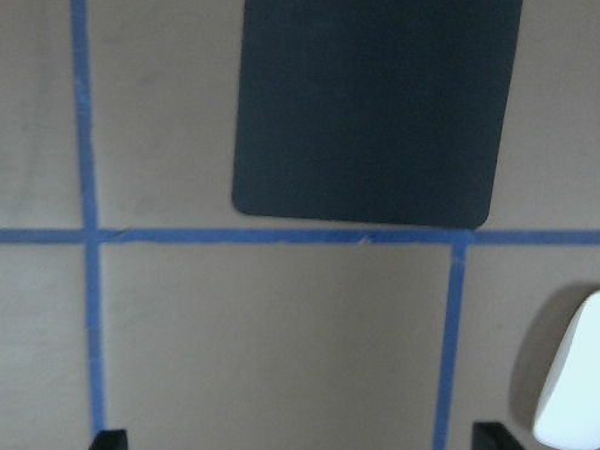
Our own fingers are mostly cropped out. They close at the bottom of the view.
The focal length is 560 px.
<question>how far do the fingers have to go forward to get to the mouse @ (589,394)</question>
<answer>211 millimetres.</answer>
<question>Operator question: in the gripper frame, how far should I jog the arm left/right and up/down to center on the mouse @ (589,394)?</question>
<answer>213 millimetres right / 74 millimetres down.</answer>
